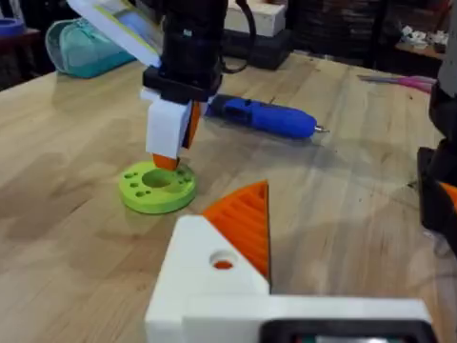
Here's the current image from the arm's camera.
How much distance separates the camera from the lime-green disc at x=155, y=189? 40.1 cm
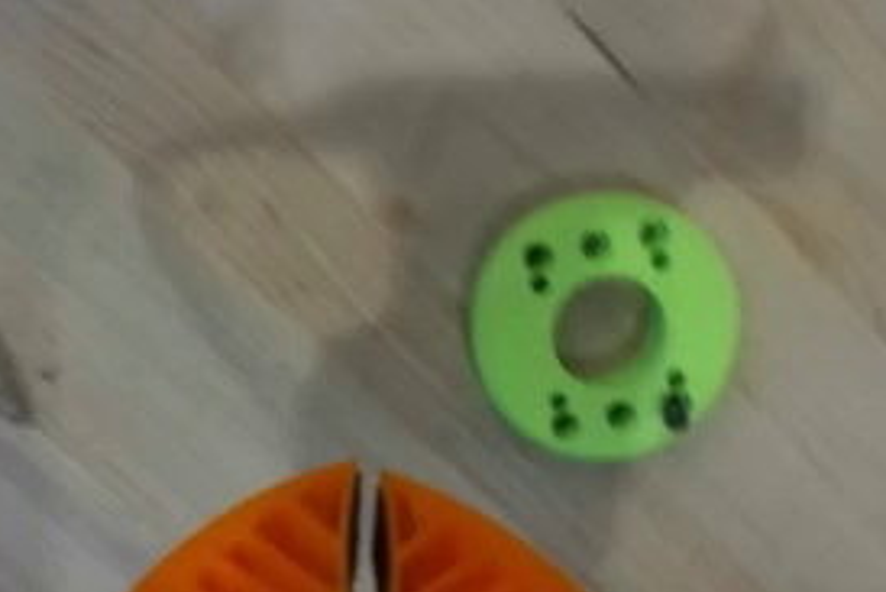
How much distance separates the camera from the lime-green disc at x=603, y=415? 40.4 cm
